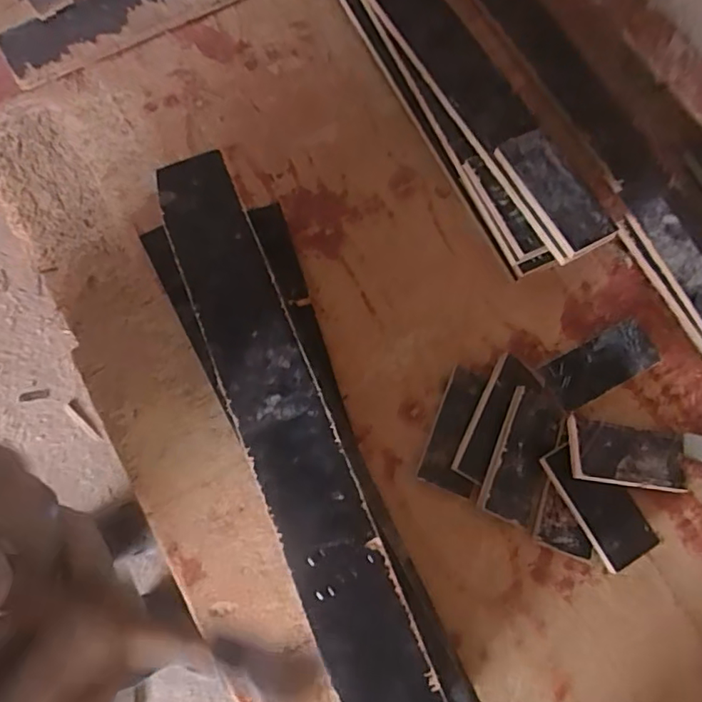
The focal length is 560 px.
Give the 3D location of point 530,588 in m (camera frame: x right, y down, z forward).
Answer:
(0.187, 0.247, 0.578)

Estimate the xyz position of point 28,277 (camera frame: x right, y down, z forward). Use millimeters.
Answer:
(-731, -167, 1258)

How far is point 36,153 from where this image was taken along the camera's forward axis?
2.219 ft

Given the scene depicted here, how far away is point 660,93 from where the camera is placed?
2.390ft

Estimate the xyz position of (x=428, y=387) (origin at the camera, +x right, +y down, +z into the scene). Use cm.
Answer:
(8.8, 4.2, 63.0)

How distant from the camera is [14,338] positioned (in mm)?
1231

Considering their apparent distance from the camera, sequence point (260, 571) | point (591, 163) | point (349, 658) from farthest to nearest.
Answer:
1. point (591, 163)
2. point (260, 571)
3. point (349, 658)

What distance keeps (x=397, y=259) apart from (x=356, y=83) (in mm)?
245

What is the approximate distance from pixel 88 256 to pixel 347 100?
0.372 m

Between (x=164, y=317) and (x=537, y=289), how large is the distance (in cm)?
43.7

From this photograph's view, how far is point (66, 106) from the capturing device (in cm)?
68.7

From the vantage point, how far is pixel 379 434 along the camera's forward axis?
0.606 metres

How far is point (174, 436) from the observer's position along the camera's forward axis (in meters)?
0.603

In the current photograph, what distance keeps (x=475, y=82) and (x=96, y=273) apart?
1.622 feet

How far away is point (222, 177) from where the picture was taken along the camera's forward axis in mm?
568

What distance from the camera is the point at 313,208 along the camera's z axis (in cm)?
66.4

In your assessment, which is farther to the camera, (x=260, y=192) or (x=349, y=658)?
(x=260, y=192)

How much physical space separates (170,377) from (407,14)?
0.509 m

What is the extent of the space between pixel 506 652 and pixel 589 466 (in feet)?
0.675

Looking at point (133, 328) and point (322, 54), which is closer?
point (133, 328)

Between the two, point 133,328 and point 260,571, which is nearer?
point 260,571

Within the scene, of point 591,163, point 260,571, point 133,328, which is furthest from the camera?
point 591,163

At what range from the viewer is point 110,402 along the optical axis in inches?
23.89
